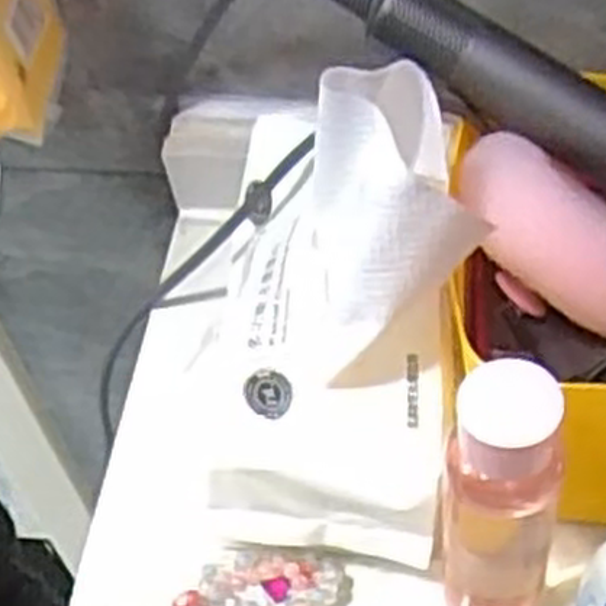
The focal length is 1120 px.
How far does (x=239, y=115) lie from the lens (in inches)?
25.83

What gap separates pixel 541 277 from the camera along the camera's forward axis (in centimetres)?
48.2

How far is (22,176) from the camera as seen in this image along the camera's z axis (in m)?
0.740

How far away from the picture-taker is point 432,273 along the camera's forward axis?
1.437 ft

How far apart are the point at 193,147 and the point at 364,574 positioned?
0.873ft

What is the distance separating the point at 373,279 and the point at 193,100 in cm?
26.2

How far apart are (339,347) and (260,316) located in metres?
0.054

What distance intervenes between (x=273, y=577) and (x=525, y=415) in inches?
7.22

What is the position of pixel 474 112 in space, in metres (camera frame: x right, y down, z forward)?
(0.083, -0.090, 0.541)

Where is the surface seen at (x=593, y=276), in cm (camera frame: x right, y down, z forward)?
(12.6, -1.2, 47.9)

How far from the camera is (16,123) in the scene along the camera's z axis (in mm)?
574

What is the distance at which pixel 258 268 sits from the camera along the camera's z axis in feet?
1.727

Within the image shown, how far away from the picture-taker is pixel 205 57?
2.104 feet

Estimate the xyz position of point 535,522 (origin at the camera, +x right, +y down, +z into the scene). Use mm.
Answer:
(98, 93, 459)

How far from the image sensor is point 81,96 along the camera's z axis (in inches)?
26.74

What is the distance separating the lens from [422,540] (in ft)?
1.585

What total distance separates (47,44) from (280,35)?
12.1cm
